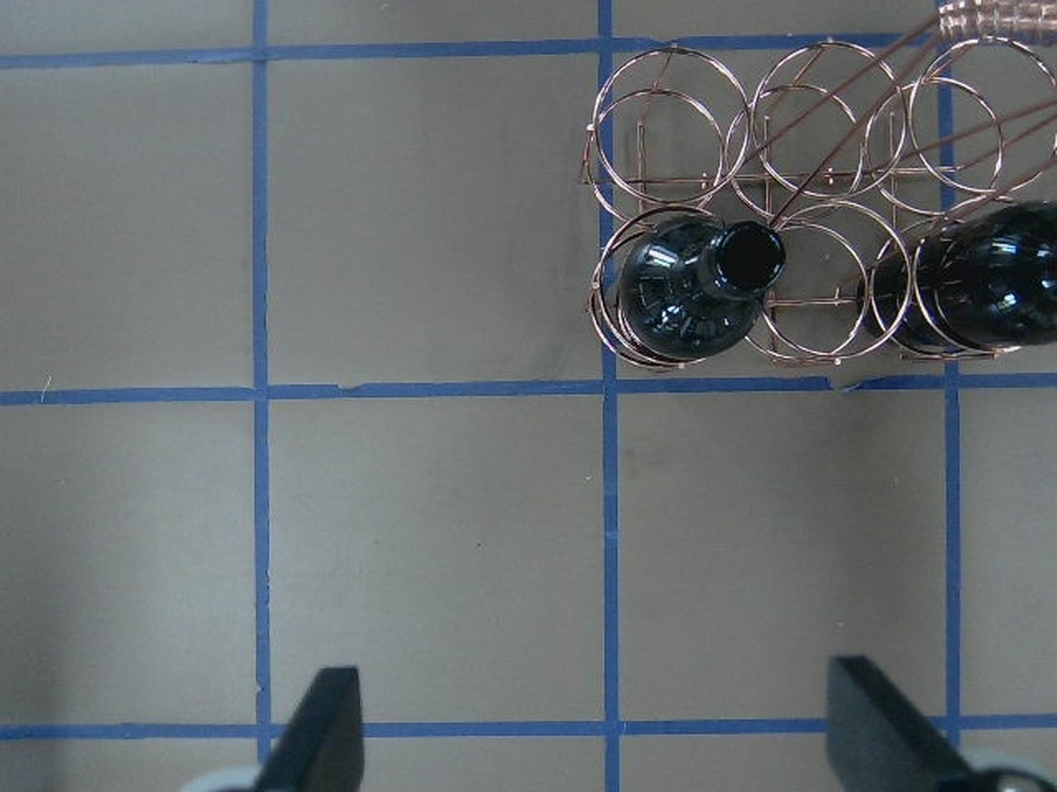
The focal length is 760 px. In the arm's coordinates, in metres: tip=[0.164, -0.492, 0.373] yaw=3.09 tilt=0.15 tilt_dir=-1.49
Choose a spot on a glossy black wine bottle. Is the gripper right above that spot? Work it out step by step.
Glossy black wine bottle: pixel (699, 273)
Going straight down, the gripper lands at: (562, 506)
Gap right in the image: about 0.051 m
Gap up in the image: about 0.114 m
Image right, in the arm's axes = (cos(yaw), sin(yaw)) = (cos(3.09), sin(3.09)) = (-0.999, 0.052)
Image up, in the arm's axes = (-sin(yaw), cos(yaw)) = (-0.052, -0.999)
Move = gap right * image right + gap up * image up = 0.051 * (-0.999, 0.052) + 0.114 * (-0.052, -0.999) = (-0.057, -0.111) m
Goal = tip + move = (0.164, -0.492) + (-0.057, -0.111) = (0.107, -0.603) m
Length of the move = sqrt((-0.057)^2 + (-0.111)^2) = 0.125 m
Lined up (within 0.02 m)? 0.125 >= 0.02, so no
